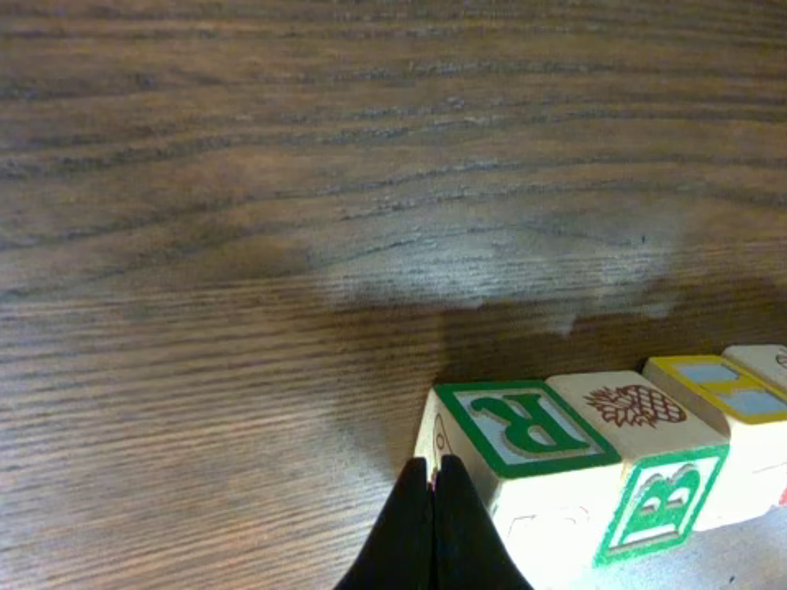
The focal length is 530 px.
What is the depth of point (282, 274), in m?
0.091
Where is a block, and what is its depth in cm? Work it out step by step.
Location: (753, 412)
Edge pixels: (717, 356), (768, 509)
Apparent size = √((768 - 717)² + (509 - 356)²) = 161 px
Actual size ≈ 3.9 cm
Distance from the camera = focal length × actual size / apparent size = 530 × 3.9 / 161 = 12.8 cm
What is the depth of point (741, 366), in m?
0.144
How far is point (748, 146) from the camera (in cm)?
12.3
